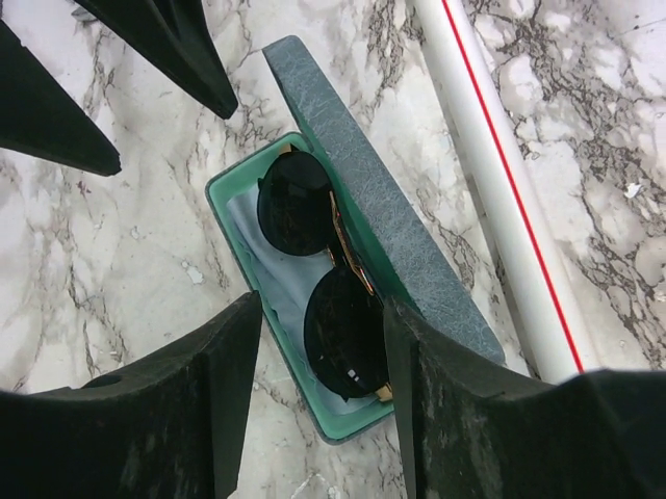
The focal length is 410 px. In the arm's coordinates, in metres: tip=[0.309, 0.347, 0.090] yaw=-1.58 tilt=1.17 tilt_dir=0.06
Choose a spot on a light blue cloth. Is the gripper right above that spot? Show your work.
Light blue cloth: pixel (287, 278)
Going straight down, the gripper lands at: (340, 320)
Gap right in the picture ~ -0.031 m
Gap up in the picture ~ 0.027 m
Picture right, in the arm's axes = (cos(yaw), sin(yaw)) = (cos(-1.58), sin(-1.58)) = (-0.009, -1.000)
Picture up, in the arm's axes = (-sin(yaw), cos(yaw)) = (1.000, -0.009)
Move = gap right * picture right + gap up * picture up = -0.031 * (-0.009, -1.000) + 0.027 * (1.000, -0.009) = (0.027, 0.031) m
Target = tip + move = (0.309, 0.347) + (0.027, 0.031) = (0.336, 0.378) m
Distance to move = sqrt(0.027**2 + 0.031**2) = 0.041 m
Lined up (within 0.02 m)? 0.041 >= 0.02, so no
